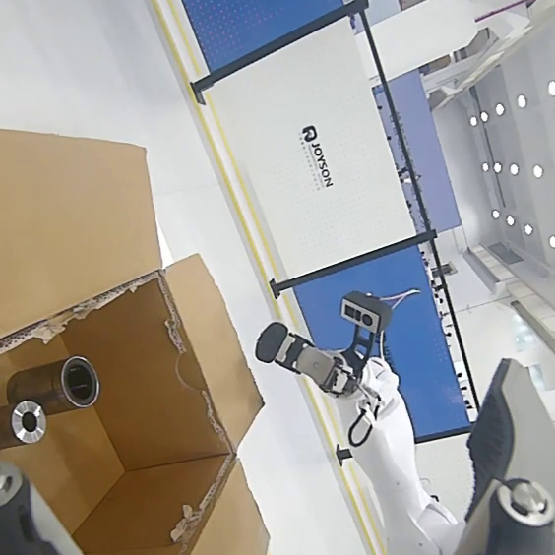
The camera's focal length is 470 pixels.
<question>Where should a text box go to avoid covering the small cylinder @ (60, 384), right or left?
(1) left
(2) right</question>
<answer>2</answer>
<question>After a quarter turn to the left, which edge would the box @ (4, 251) be closer to, the bottom or top?
(1) bottom
(2) top</question>
<answer>1</answer>
<question>If this image were displayed normally, would the part of the box @ (4, 251) show up on the left or right half?
(1) right
(2) left</question>
<answer>2</answer>
